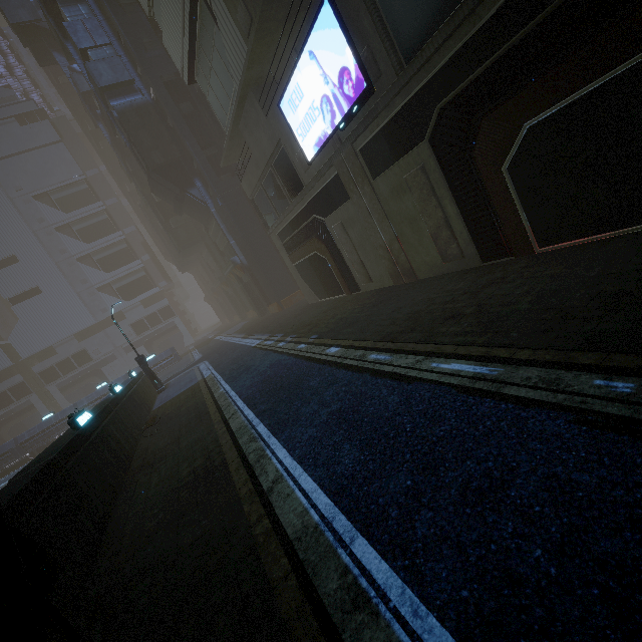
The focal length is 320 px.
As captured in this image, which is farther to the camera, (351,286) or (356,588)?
(351,286)

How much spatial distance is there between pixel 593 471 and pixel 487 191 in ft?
27.7

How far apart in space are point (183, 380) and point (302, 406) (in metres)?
17.8

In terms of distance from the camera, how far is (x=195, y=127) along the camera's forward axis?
28.9 m

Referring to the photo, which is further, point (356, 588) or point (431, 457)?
point (431, 457)

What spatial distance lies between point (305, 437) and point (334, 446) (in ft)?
3.26

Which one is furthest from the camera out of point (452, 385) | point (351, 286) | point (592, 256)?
point (351, 286)

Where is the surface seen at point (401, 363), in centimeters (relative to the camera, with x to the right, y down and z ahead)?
(182, 96, 725)

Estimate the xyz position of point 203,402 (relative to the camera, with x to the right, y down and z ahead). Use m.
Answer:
(-5.02, 3.48, 13.66)

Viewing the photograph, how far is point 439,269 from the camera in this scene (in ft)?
40.5

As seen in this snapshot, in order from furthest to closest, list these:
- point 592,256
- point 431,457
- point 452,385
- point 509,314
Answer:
point 592,256
point 509,314
point 452,385
point 431,457

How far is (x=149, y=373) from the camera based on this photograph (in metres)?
22.5

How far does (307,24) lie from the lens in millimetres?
11242

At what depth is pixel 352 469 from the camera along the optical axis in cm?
483

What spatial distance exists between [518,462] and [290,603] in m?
2.86

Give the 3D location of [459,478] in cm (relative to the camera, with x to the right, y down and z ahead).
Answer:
(161, 183, 372)

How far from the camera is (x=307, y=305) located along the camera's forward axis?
81.7 ft

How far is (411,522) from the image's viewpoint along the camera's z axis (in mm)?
3539

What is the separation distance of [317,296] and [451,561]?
20.8m

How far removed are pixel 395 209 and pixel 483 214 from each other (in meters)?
3.57

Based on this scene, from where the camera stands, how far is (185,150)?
1198 inches

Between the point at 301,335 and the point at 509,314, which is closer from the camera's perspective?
the point at 509,314

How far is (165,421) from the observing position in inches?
555
